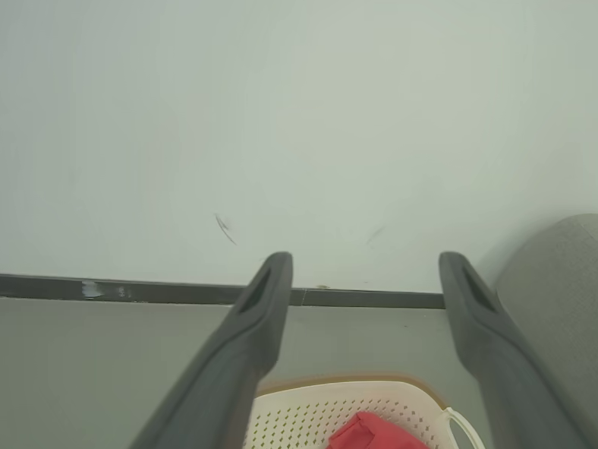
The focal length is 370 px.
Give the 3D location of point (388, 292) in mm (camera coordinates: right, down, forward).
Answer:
(184, 143, 760)

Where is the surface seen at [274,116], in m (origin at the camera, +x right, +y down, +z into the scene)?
(-0.032, -0.144, 0.506)

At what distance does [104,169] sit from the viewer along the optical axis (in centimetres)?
54.4

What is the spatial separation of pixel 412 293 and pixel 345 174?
0.344m

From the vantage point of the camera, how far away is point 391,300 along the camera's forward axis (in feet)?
2.546

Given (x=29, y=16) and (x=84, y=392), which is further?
(x=84, y=392)

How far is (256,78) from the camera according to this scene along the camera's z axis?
0.472m

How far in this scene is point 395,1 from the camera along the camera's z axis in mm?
416

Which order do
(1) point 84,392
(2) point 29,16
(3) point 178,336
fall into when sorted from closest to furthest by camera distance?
1. (2) point 29,16
2. (1) point 84,392
3. (3) point 178,336

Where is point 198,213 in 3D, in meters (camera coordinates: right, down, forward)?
(-0.149, -0.018, 0.602)

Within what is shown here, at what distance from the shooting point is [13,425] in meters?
0.508

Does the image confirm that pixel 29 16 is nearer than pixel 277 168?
Yes

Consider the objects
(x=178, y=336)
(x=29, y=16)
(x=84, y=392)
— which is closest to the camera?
(x=29, y=16)

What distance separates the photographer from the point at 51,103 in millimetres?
482

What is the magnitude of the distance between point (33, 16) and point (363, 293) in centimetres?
64.3

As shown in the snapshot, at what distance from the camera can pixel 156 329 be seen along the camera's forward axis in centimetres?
64.7

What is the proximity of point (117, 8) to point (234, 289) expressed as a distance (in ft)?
1.509

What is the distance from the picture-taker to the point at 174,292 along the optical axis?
698 millimetres

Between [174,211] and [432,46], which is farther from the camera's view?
[174,211]

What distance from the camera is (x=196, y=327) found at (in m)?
0.663

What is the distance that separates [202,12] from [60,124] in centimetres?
22.6

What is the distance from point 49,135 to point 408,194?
50.0 cm

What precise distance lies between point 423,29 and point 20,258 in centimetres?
66.8
